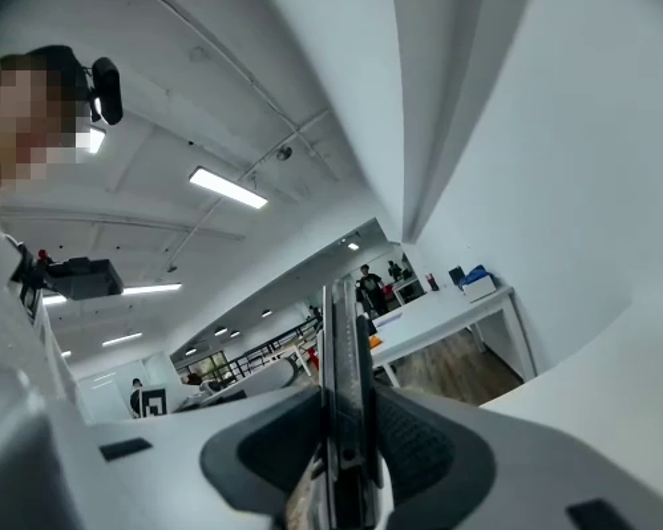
From where the camera sits, does the spot at (170, 185) lie nearer than the spot at (308, 363)? Yes or no?

Yes.

Give me the depth of the spot at (182, 234). Give it in m. Number only.

3.53

The spot at (480, 181) is how far from the camera in m? Number only.

0.62

What's the depth to the spot at (251, 311) in m? Number only.

4.86

Tell me how far into the scene the spot at (303, 141) sits, measured from the camera. Give it in m. Number only.

2.48

In this picture, how far from the camera is the spot at (198, 302) in m? Number only.

4.79

